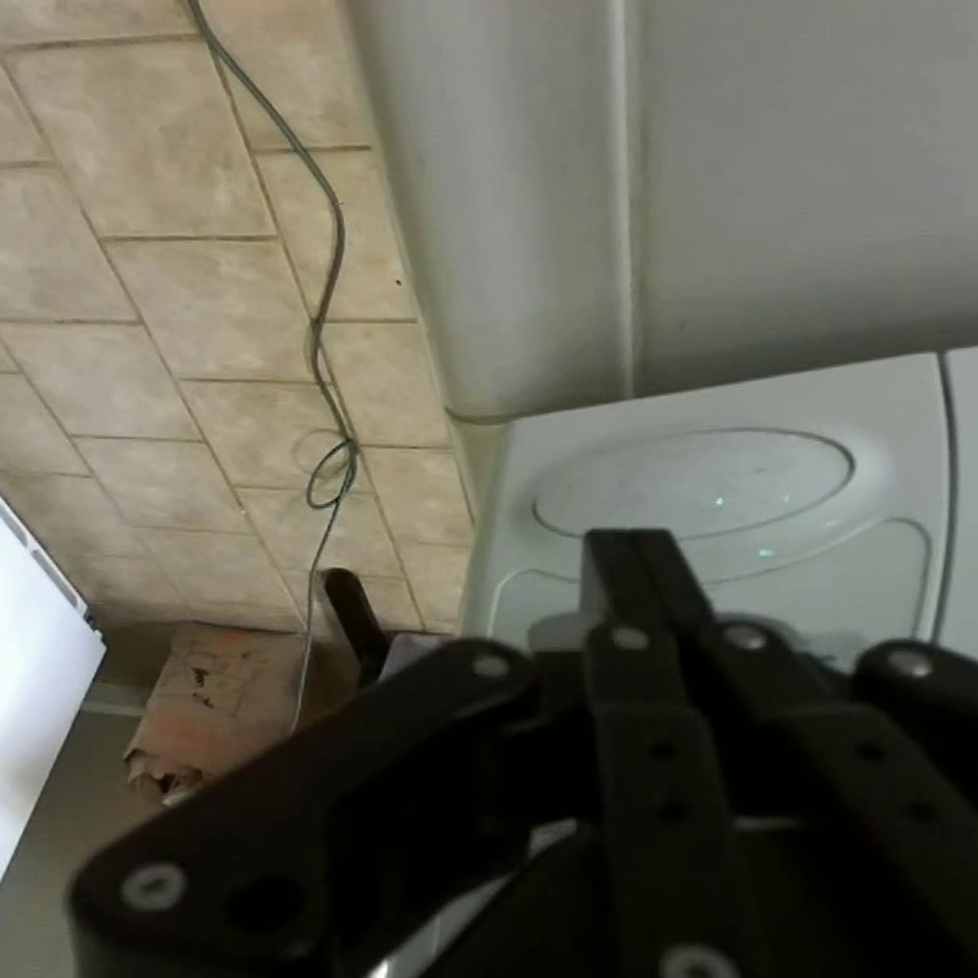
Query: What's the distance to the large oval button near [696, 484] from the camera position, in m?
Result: 0.200 m
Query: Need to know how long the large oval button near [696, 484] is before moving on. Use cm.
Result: 6.3 cm
